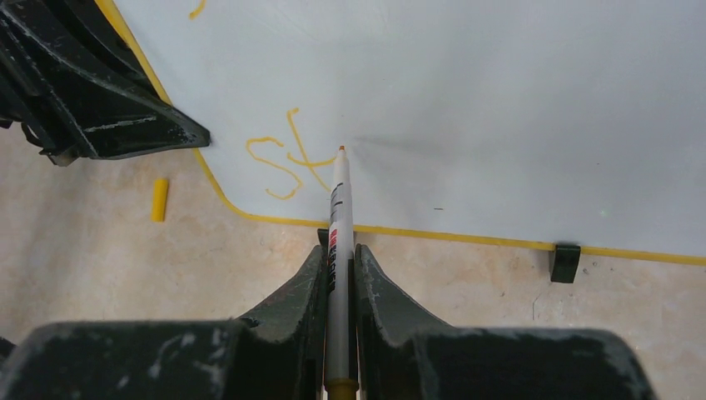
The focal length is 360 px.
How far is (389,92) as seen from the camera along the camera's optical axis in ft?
0.605

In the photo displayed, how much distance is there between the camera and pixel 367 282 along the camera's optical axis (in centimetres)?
10.0

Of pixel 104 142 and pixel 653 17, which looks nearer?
pixel 653 17

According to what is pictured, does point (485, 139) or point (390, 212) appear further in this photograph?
point (390, 212)

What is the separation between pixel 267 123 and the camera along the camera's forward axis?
0.223m

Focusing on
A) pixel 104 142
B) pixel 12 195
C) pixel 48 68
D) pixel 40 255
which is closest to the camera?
pixel 48 68

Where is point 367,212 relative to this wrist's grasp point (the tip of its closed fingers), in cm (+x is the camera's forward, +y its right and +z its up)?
(9.8, 1.4, 1.4)

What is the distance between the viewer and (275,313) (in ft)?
0.256

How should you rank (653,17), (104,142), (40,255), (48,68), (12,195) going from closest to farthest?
(653,17), (48,68), (104,142), (40,255), (12,195)

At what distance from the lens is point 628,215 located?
189 mm

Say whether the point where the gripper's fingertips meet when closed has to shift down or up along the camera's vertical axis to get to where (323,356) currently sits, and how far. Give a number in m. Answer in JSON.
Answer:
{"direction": "down", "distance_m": 0.022}

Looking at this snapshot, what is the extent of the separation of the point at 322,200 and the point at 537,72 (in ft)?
0.498

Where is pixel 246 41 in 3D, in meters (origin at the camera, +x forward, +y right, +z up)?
(0.188, -0.056, 0.085)

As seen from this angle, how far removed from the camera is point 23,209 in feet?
1.378

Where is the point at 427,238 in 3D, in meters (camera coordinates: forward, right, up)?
(0.272, 0.056, -0.027)

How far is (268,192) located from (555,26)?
0.653 ft

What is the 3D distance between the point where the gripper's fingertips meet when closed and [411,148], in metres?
0.083

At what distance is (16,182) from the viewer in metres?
0.433

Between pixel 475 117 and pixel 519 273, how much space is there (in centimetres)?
12.6

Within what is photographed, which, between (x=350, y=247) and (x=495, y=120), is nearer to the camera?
(x=350, y=247)

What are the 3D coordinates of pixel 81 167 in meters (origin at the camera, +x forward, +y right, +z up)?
(0.403, -0.308, 0.040)

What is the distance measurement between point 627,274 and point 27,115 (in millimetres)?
393

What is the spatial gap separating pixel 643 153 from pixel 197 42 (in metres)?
0.233

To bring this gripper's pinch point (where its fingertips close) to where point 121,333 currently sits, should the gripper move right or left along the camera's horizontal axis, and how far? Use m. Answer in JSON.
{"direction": "left", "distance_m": 0.017}

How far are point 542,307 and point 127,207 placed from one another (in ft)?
1.276

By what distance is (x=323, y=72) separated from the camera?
0.616ft

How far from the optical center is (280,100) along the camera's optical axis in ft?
0.681
